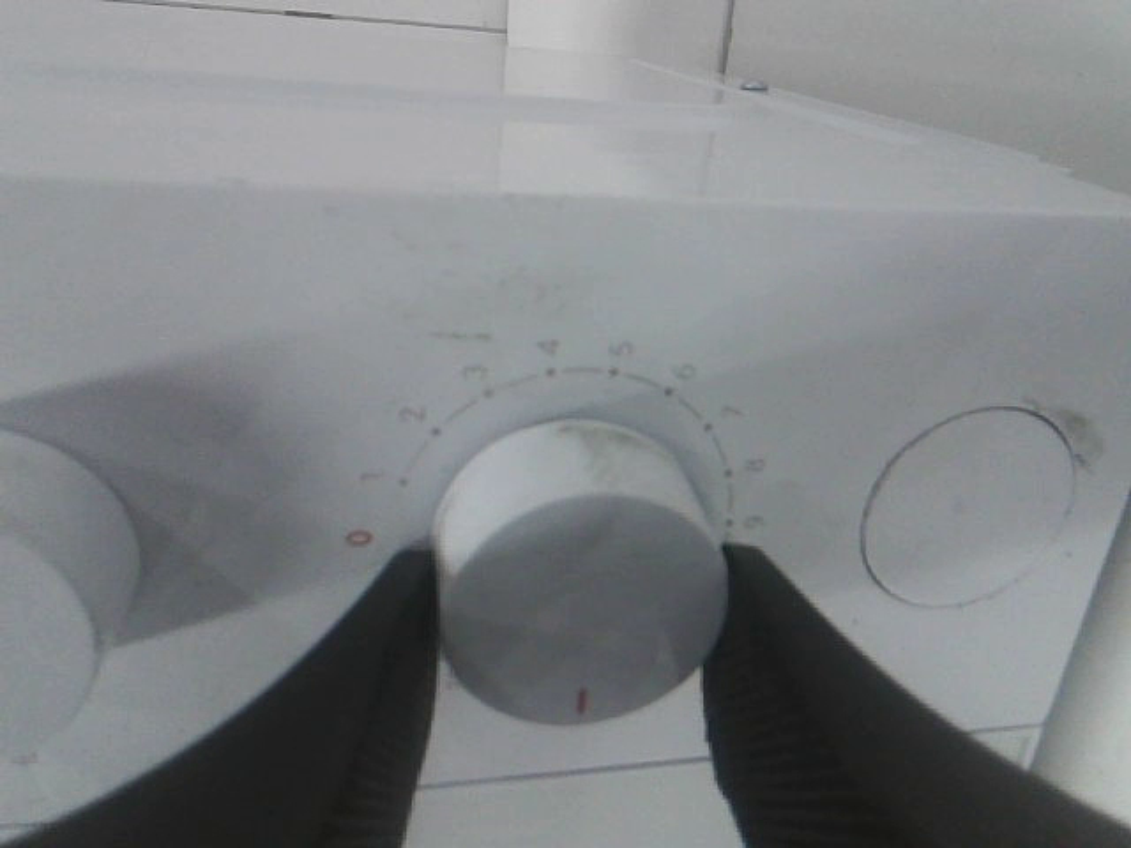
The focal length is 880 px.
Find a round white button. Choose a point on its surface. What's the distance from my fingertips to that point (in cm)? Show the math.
Where the fingertips would meet: at (567, 620), depth ≈ 12.0 cm
Round white button: at (584, 566), depth ≈ 10.5 cm
Forward = object depth − fingertip depth = 10.5 − 12.0 = -1.5 cm
Right of the fingertips ≈ 0.2 cm
Down from the fingertips ≈ -1.0 cm
Straight-line distance = √(forward² + right² + down²) = √((-1.5)² + 0.2² + (-1.0)²) = 1.8 cm
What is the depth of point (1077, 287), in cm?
12.3
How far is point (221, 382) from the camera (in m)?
0.106
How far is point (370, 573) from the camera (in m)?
0.121
